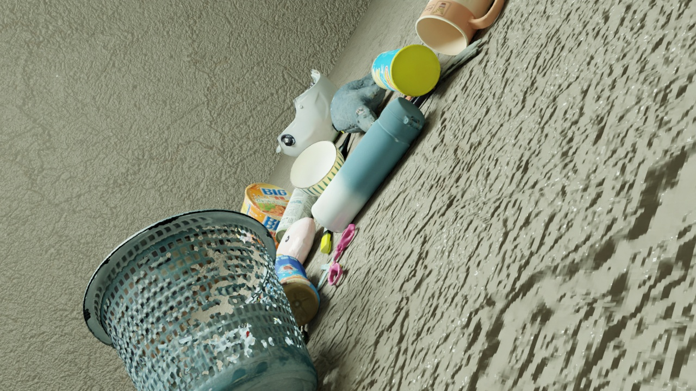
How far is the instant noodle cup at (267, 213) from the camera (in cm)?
116.4
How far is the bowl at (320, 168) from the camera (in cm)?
100.4
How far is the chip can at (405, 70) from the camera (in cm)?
79.6
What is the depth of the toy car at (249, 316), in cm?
100.1
